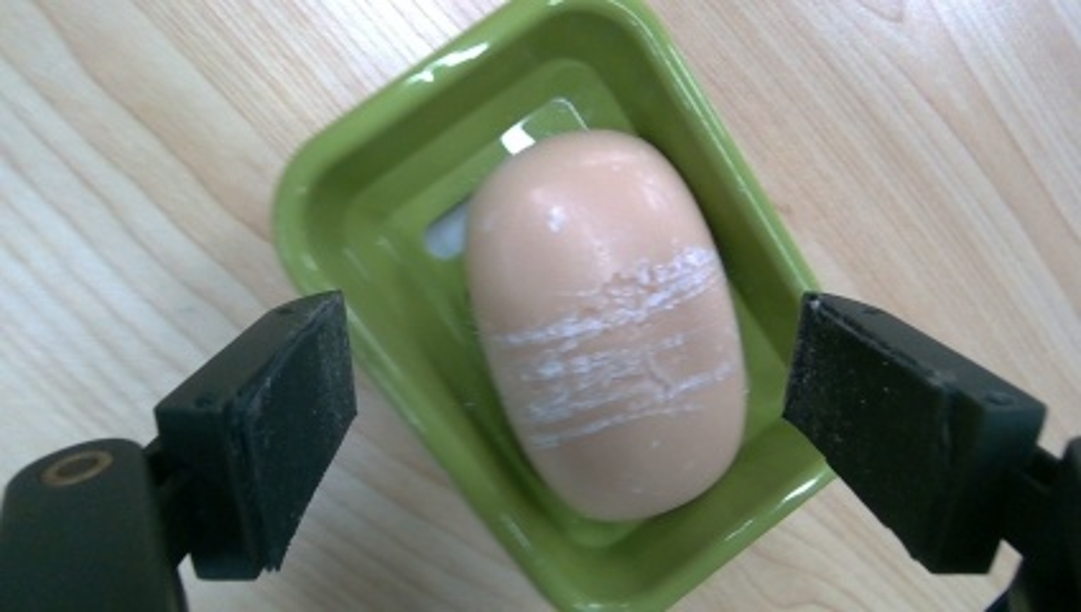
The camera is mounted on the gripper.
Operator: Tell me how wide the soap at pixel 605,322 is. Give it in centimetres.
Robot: That'd be about 5.7 cm.
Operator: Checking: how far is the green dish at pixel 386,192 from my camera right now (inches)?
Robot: It's about 5.2 in away.
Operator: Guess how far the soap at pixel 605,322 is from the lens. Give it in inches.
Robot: The soap at pixel 605,322 sits about 4.6 in away.
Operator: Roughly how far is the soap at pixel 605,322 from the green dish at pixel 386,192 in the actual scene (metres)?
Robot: The distance is about 0.060 m.
